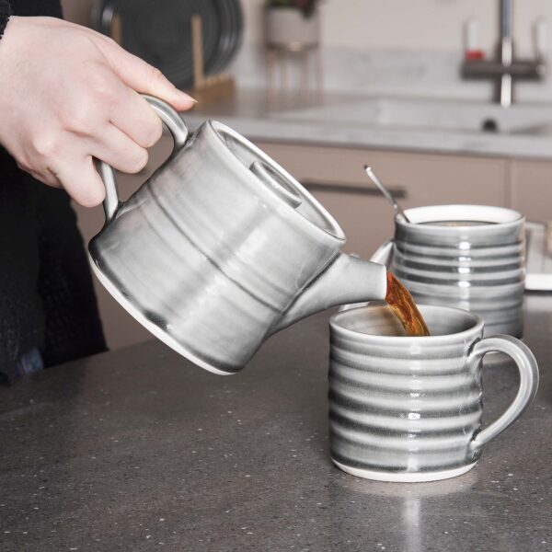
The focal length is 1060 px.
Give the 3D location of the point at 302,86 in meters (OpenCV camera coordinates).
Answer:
(0.08, -0.58, 3.23)

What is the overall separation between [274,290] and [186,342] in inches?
2.6

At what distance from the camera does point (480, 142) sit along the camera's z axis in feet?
7.23

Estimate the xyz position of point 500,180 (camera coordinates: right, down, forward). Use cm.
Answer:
(47, -20, 221)

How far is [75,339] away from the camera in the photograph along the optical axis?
129 centimetres

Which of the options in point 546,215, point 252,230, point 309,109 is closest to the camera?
point 252,230

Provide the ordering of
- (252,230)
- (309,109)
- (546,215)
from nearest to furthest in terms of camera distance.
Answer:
(252,230)
(546,215)
(309,109)

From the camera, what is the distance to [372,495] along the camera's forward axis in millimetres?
707

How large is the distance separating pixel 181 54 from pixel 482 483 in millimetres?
2597

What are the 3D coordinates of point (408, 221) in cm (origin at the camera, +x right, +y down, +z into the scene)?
(13, -5, 103)

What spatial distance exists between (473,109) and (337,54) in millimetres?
542

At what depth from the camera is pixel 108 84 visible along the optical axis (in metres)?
0.69

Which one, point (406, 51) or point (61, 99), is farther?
point (406, 51)

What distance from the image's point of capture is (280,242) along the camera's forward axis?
0.66 m

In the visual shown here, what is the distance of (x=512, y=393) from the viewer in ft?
3.01

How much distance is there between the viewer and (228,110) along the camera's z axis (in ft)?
8.96

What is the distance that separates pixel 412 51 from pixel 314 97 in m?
0.31

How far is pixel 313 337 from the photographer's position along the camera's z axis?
1093 millimetres

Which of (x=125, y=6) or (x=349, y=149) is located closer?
(x=349, y=149)

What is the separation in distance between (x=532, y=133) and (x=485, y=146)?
31 centimetres

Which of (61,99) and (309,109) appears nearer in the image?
(61,99)

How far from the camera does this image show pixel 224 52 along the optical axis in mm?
3201

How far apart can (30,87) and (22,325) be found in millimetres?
431
